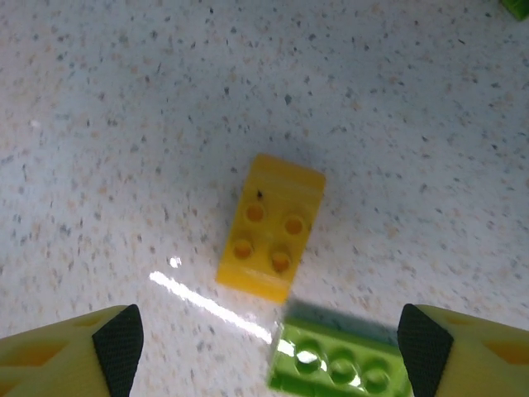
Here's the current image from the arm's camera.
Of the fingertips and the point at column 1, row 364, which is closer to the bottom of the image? the point at column 1, row 364
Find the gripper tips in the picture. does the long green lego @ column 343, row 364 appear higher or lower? lower
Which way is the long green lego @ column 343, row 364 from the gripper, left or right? right
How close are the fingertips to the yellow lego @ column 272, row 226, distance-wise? 1.8 inches
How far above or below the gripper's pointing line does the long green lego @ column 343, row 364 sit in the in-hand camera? down 2.3 inches
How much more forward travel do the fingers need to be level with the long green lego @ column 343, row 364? 1.2 inches
